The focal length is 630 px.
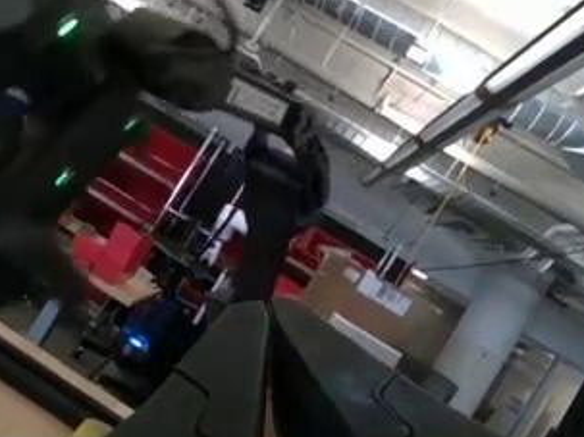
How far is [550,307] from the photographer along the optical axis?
4.85 m

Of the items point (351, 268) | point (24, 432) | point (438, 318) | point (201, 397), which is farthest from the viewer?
point (438, 318)

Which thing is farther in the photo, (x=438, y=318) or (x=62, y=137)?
(x=438, y=318)

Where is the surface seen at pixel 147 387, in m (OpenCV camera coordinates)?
(-0.809, 0.948, 3.410)

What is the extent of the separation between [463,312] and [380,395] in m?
4.89

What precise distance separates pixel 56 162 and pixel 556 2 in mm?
3144

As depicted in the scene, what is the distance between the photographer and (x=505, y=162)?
4433mm

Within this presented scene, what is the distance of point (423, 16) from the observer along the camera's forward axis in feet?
11.70

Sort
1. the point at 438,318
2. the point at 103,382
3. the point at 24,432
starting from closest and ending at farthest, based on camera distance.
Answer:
the point at 24,432 → the point at 103,382 → the point at 438,318

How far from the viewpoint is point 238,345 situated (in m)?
0.08

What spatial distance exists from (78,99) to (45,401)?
19.15 inches

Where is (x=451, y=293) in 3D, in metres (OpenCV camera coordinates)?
(1.158, 0.554, 4.761)

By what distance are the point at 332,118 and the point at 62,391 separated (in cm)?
407.8

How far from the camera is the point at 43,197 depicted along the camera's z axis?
356 mm

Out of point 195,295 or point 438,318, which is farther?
point 438,318

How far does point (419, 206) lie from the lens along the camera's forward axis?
4.75 metres

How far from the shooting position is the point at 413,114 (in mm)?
4459

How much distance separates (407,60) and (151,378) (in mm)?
2330

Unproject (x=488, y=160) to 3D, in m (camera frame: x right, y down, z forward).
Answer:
(1.321, -0.393, 4.439)

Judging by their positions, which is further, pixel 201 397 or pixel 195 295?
pixel 195 295

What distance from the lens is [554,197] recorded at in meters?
4.40

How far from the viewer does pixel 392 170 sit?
182.60 inches

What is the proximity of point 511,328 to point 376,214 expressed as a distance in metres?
1.29
